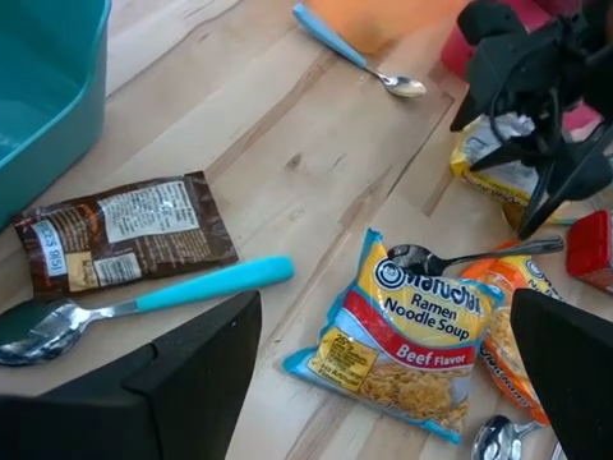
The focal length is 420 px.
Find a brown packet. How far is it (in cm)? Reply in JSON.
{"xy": [136, 231], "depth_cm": 27.7}
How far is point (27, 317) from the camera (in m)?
0.240
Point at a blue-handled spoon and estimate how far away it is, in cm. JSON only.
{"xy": [36, 331], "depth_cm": 23.9}
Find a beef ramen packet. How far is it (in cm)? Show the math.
Position in the image: (391, 357)
Edges: (370, 404), (424, 276)
Size in pixels = √((424 − 370)² + (404 − 276)²) = 139 px
Physical size ≈ 9.7 cm
Depth = focal length × physical size / size in pixels = 420 × 9.7 / 139 = 29.3 cm
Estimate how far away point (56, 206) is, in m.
0.262
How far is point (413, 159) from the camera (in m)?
0.408
